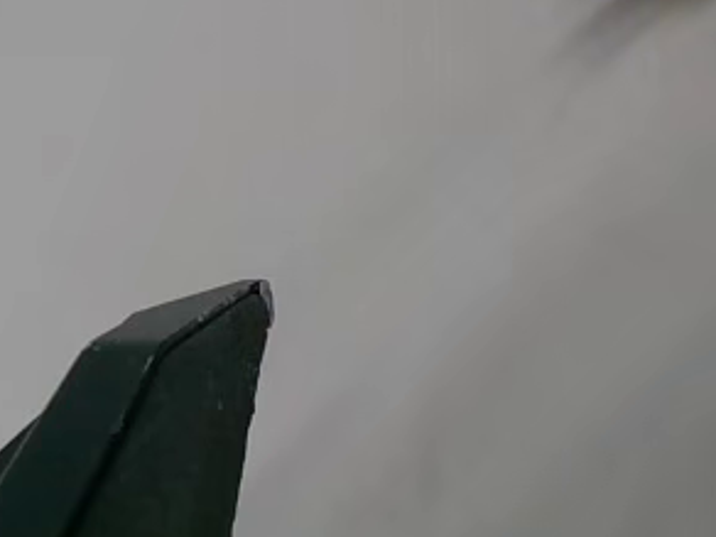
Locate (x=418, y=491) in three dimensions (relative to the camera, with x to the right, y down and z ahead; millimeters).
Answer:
(11, 38, 167)

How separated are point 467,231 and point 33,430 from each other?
0.410ft

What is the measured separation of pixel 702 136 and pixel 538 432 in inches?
2.65

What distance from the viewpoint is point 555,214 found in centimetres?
18.4

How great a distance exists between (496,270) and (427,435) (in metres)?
0.034

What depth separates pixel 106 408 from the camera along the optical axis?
0.073 meters

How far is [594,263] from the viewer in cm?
17.8

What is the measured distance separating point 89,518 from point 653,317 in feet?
0.409

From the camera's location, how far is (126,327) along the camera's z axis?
87 millimetres

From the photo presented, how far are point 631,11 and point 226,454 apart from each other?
5.69 inches

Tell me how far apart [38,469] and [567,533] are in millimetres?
106

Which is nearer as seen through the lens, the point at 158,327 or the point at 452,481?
the point at 158,327

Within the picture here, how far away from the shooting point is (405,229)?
0.192 metres

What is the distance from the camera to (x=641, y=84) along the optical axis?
0.190 m

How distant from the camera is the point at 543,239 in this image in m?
0.183

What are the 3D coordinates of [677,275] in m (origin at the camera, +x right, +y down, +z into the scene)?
(0.058, 0.001, 0.171)

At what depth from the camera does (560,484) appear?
0.526 ft

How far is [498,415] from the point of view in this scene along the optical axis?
170 mm

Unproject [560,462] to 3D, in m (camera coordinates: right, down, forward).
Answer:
(0.034, 0.033, 0.162)
